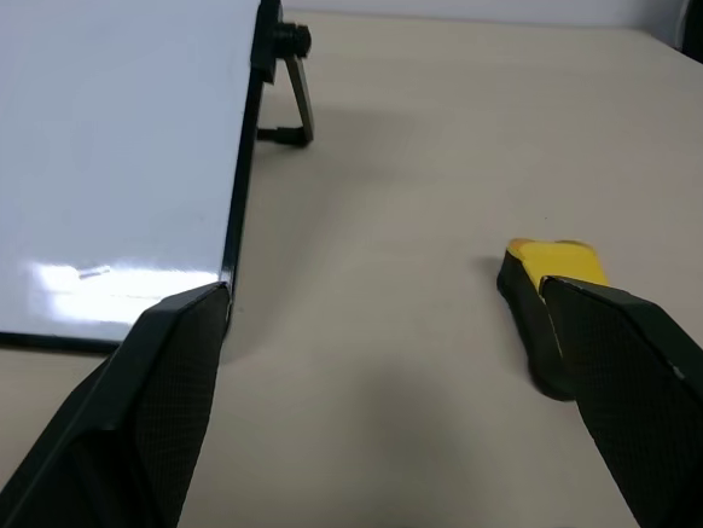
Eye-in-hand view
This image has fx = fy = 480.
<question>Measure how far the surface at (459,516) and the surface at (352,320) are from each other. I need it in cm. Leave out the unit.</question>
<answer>8.5</answer>
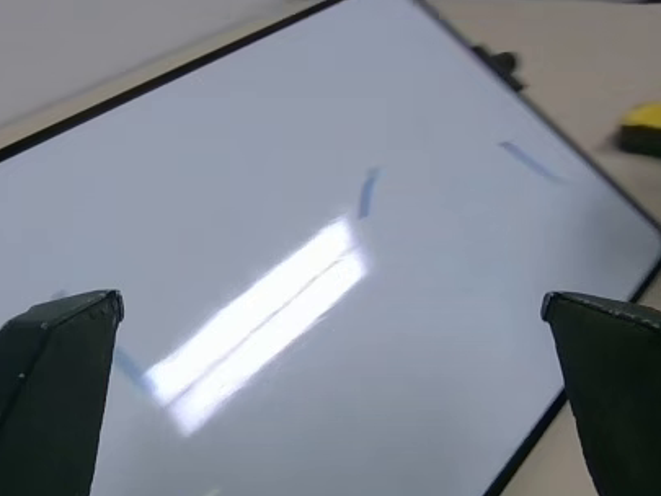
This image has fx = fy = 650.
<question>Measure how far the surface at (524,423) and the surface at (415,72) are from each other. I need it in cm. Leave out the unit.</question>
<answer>16.3</answer>
